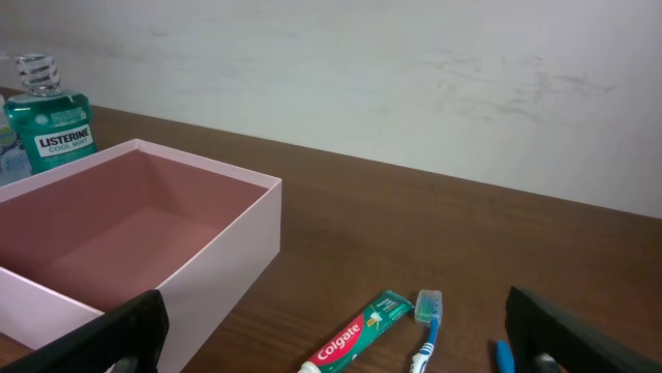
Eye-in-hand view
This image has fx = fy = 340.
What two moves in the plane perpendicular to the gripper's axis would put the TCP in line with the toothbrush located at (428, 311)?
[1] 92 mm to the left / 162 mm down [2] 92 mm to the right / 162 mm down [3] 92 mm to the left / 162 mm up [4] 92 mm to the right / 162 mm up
[2] 92 mm to the right / 162 mm down

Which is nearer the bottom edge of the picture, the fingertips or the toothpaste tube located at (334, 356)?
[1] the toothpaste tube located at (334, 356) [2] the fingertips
[1] the toothpaste tube located at (334, 356)

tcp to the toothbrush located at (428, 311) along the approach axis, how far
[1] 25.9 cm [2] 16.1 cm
[2] 16.1 cm

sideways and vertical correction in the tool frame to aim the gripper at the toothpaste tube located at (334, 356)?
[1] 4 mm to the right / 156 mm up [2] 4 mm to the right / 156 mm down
[2] 4 mm to the right / 156 mm down

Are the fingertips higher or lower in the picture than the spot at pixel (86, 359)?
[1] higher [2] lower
[1] higher

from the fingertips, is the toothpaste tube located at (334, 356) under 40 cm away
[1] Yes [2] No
[1] Yes

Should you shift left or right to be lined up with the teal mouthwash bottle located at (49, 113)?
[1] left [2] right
[1] left

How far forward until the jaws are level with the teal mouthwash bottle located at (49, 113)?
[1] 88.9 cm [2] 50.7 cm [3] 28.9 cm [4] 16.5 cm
[3] 28.9 cm

